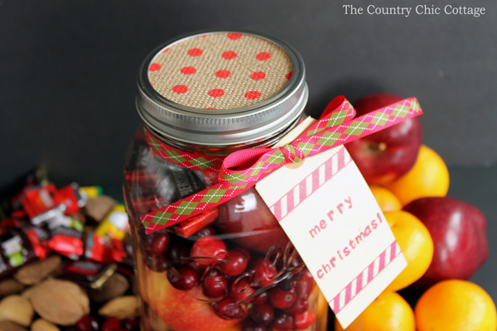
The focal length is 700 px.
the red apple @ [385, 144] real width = 2.7 in
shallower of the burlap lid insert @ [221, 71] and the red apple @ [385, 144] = the burlap lid insert
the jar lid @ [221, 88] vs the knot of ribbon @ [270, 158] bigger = the knot of ribbon
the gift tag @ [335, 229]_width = 2.0 in
